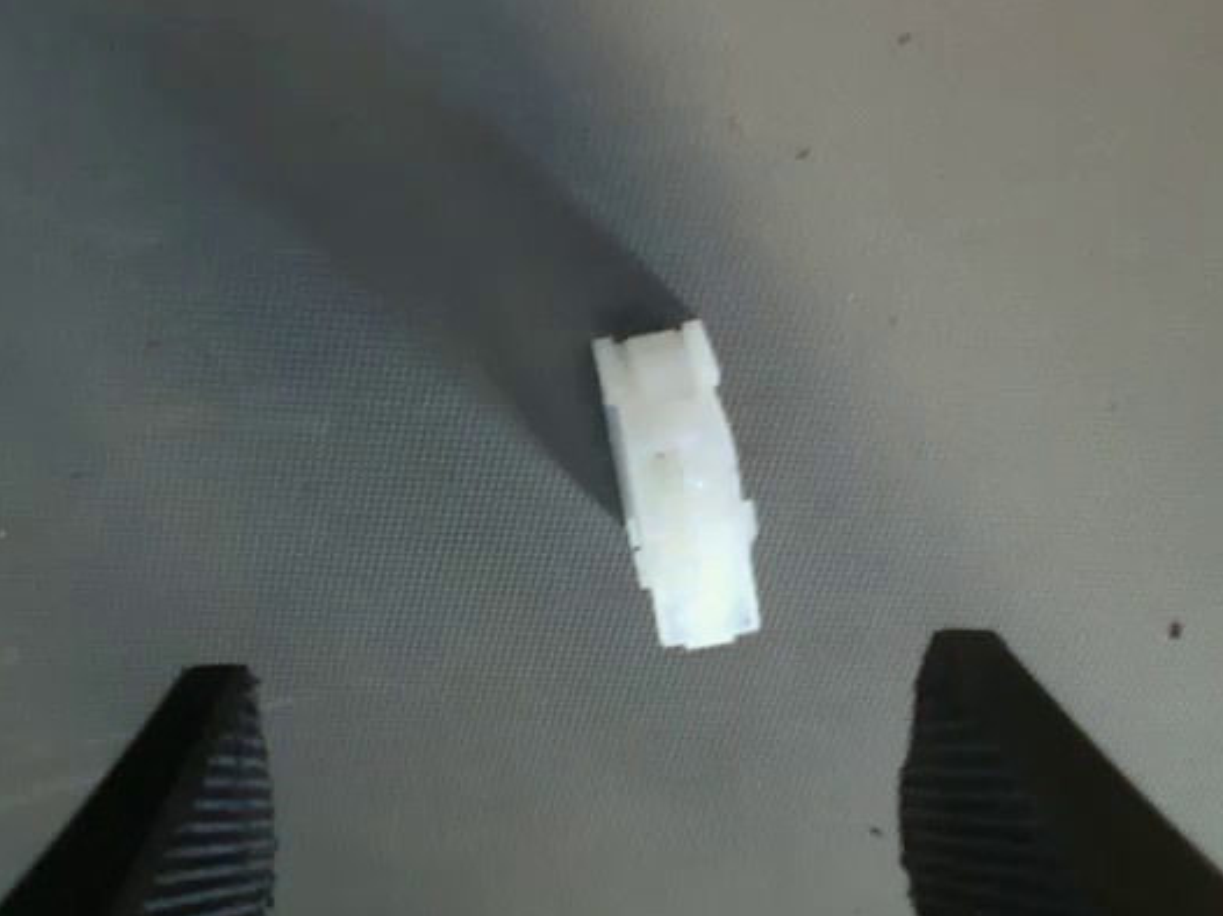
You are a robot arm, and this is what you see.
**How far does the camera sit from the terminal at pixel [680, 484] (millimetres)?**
127 mm.

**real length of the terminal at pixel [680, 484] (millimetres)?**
31 mm.

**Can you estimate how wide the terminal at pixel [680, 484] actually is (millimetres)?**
11 mm.

